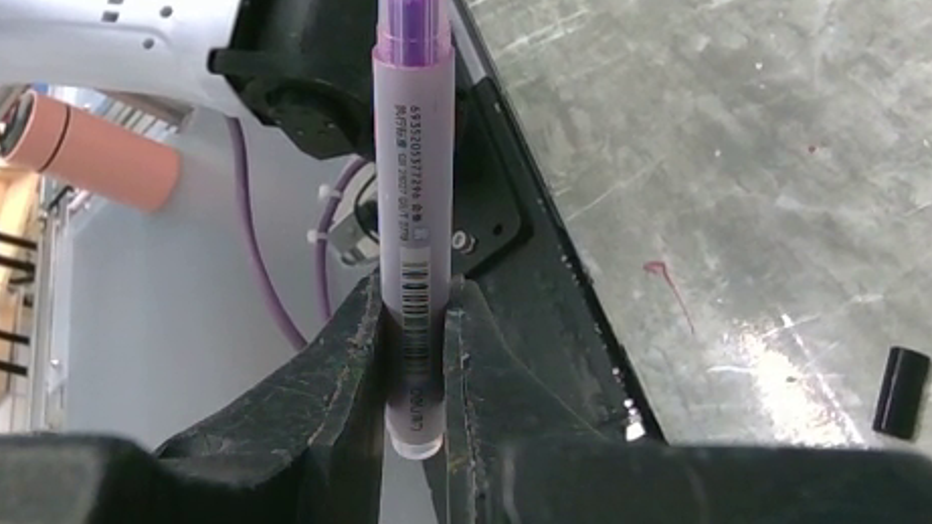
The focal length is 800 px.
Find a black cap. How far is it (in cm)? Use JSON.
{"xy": [908, 367], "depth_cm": 27.4}
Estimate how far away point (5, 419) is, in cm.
179.2
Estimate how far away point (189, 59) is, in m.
0.385
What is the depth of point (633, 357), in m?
0.354
